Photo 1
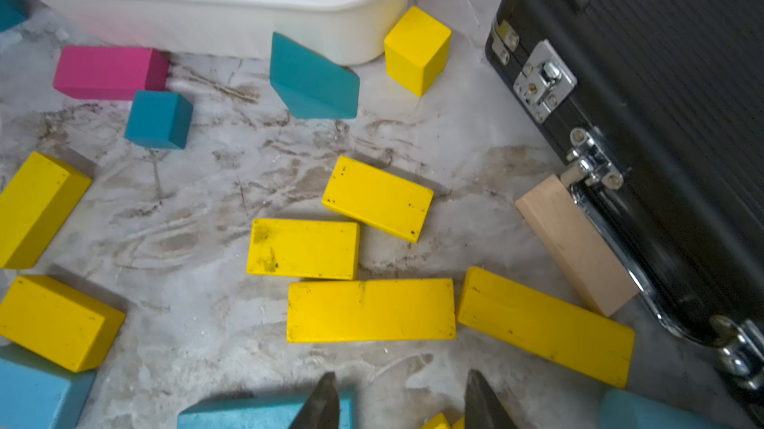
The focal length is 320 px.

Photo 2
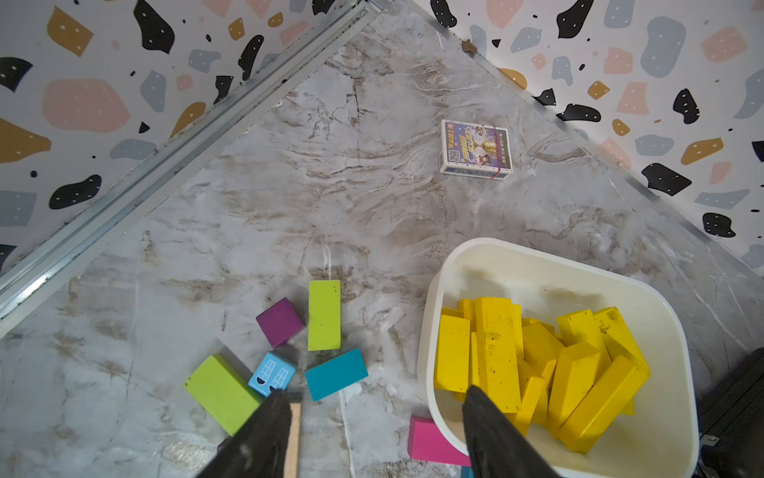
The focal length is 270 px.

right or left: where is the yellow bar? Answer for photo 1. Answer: right
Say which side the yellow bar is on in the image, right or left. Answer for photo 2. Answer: right
